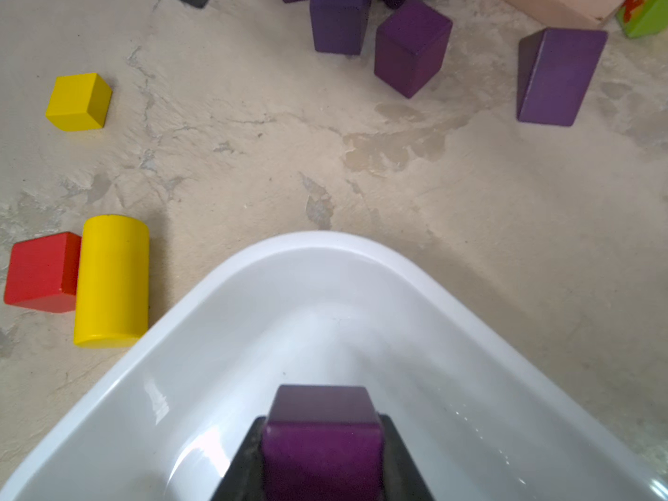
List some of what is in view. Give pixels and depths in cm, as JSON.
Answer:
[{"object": "red cube", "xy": [43, 271], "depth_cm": 14.5}, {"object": "yellow cylinder", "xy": [112, 278], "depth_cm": 14.4}, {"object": "storage bin", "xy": [314, 239], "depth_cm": 10.1}]

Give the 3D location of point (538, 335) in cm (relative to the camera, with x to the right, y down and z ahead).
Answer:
(9.4, 3.7, 15.0)

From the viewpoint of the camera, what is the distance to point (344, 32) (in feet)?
0.644

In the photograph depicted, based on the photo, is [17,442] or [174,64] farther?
[174,64]

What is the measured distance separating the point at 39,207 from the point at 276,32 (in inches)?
7.39

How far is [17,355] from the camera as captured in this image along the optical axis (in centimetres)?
16.3

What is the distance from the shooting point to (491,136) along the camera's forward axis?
18.4 centimetres

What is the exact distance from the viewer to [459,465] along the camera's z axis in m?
0.134

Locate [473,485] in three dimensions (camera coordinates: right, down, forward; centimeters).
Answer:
(5.8, 9.1, 13.1)

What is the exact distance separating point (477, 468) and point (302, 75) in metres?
0.220

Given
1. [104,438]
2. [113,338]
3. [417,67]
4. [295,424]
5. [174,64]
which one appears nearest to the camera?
[295,424]

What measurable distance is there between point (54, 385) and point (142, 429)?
8.3 cm

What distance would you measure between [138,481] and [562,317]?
20.3 centimetres

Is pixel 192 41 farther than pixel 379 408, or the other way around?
pixel 192 41

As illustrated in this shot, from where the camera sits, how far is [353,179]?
0.182 meters

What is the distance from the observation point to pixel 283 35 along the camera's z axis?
0.723ft

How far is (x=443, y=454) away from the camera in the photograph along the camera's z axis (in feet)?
0.444

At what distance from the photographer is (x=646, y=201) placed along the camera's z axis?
0.167 m
